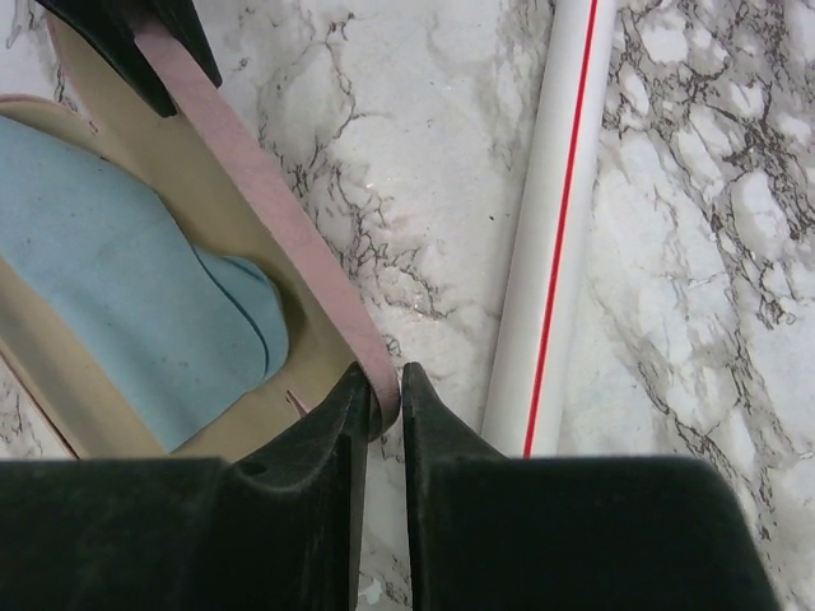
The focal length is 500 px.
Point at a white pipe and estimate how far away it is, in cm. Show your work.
Pixel: (527, 387)
Endpoints: (518, 220), (586, 232)
Apparent size = √((586 - 518)² + (232 - 220)²) = 69 px
Physical size ≈ 2.4 cm
Distance from the camera = focal length × physical size / apparent size = 500 × 2.4 / 69 = 17.4 cm
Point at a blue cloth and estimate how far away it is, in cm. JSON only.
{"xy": [182, 325], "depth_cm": 15.9}
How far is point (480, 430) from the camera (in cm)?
18.3
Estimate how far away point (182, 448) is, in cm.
16.5
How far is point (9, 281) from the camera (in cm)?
16.6
